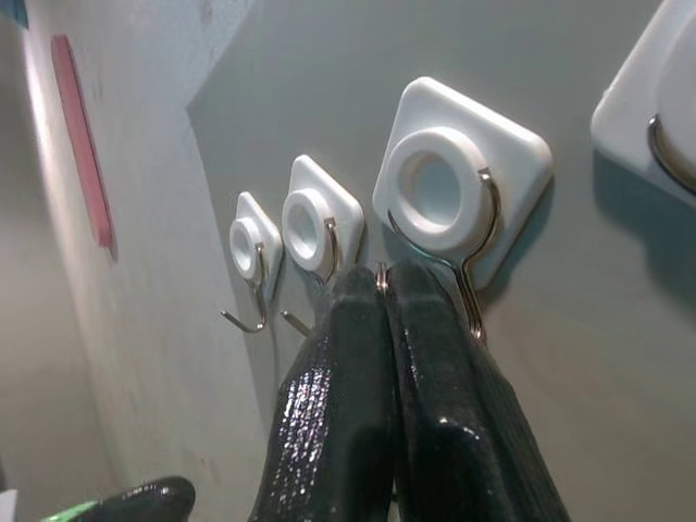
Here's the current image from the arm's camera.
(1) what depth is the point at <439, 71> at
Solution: Around 11.0 centimetres
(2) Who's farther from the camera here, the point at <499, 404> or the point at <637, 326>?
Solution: The point at <637, 326>
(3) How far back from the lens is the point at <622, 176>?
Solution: Around 8.1 centimetres
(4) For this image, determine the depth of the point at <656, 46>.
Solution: Around 7.1 centimetres
